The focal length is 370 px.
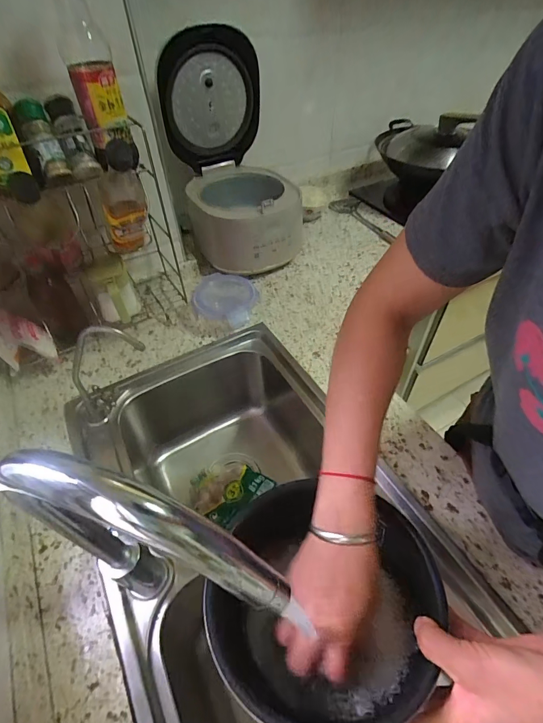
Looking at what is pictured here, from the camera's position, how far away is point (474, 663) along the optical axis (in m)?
0.250

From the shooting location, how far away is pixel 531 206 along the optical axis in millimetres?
232

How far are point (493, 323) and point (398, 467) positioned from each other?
294 millimetres

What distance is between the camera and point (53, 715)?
37.4 cm

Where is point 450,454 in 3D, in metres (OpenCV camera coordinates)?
(0.274, 0.143, 0.559)

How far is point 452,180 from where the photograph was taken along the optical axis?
27.3cm

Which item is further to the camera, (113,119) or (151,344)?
(151,344)

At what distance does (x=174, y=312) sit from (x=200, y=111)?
1.503ft

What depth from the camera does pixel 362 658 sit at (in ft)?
1.189

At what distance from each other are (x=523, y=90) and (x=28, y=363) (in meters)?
0.763

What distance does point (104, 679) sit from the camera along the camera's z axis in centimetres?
39.2

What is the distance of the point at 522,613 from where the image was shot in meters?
0.420

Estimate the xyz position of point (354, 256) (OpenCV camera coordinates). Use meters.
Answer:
(0.211, -0.269, 0.933)

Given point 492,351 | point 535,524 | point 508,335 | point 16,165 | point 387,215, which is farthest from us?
point 387,215

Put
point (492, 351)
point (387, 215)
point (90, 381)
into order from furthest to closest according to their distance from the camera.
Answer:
point (387, 215) → point (90, 381) → point (492, 351)

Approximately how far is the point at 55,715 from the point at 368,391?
0.458 m

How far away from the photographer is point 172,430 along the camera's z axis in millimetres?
769

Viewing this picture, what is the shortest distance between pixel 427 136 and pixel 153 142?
76.8cm

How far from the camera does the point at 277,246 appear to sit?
0.819 meters

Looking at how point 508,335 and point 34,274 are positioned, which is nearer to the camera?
point 508,335

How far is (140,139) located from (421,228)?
19.44 inches

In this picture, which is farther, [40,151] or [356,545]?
[40,151]

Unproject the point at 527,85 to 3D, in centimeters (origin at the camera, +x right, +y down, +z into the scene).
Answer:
(14.7, -15.8, 21.0)
